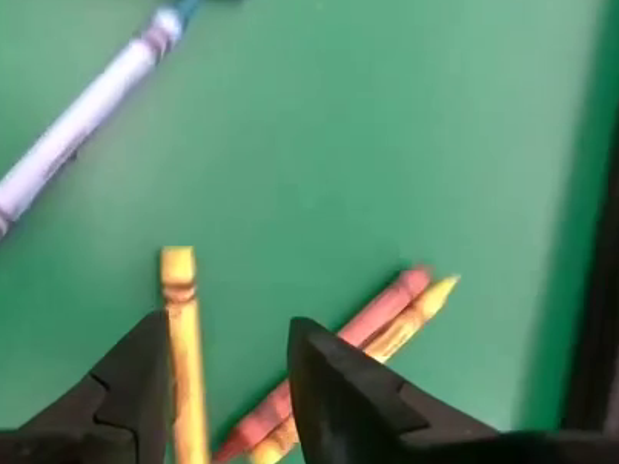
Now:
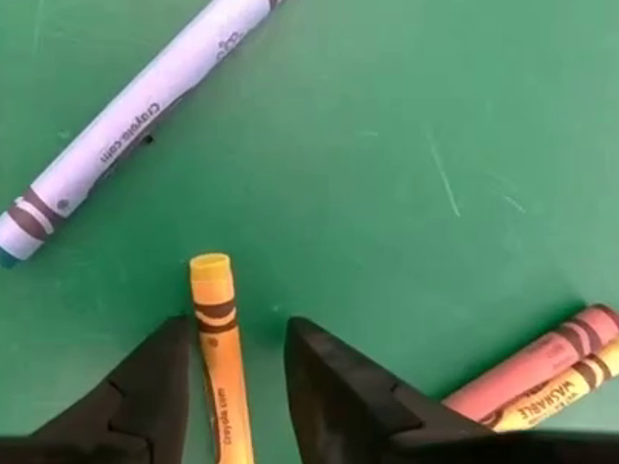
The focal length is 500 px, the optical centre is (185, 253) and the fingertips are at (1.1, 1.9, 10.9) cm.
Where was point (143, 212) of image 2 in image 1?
[75, 214]
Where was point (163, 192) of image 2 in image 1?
[90, 197]
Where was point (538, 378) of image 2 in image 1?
[381, 320]
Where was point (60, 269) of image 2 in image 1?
[10, 264]
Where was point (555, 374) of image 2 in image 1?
[392, 316]
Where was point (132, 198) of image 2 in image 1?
[66, 204]
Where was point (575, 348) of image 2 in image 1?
[402, 297]
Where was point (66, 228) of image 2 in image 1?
[14, 230]
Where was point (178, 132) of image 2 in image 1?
[98, 151]
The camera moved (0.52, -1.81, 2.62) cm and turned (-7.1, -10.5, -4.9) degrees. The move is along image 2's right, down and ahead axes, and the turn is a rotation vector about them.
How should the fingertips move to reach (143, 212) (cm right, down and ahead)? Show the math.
In image 1: (75, 214)
Lens distortion: small
With the camera's turn undone = (75, 214) rotated by (7.1, 10.5, 4.9) degrees = (174, 147)
Shift in y = 147 - 212 = -65 px
Pixels from centre = 147 - 253 = -106 px
Depth = (focal length * move down - pixels from centre * move ahead) / shift = (500 * (-1.81) - (-106) * 2.62) / (-65) = (-905 - (-277.72)) / (-65) = -627.28 / (-65) = 9.7 cm
Right of the camera = (x - centre x) * depth / focal length = (143 - 185) * 9.7 / 500 = -0.8 cm
Down from the camera = (y - centre y) * depth / focal length = (212 - 253) * 9.7 / 500 = -0.8 cm
From the fingertips = (right, down, depth) - fingertips = (-0.8, -0.8, 9.7) - (1.1, 1.9, 10.9) = (-1.9, -2.7, -1.2) cm
Would the fingertips close on that exact spot? no
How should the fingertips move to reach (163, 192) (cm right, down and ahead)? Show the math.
In image 1: (90, 197)
Lens distortion: small
With the camera's turn undone = (90, 197) rotated by (7.1, 10.5, 4.9) degrees = (189, 130)
Shift in y = 130 - 192 = -62 px
Pixels from centre = 130 - 253 = -123 px
Depth = (focal length * move down - pixels from centre * move ahead) / shift = (500 * (-1.81) - (-123) * 2.62) / (-62) = (-905 - (-322.26)) / (-62) = -582.74 / (-62) = 9.4 cm
Right of the camera = (x - centre x) * depth / focal length = (163 - 185) * 9.4 / 500 = -0.4 cm
Down from the camera = (y - centre y) * depth / focal length = (192 - 253) * 9.4 / 500 = -1.1 cm
From the fingertips = (right, down, depth) - fingertips = (-0.4, -1.1, 9.4) - (1.1, 1.9, 10.9) = (-1.5, -3.0, -1.5) cm
Would the fingertips close on that exact spot? no
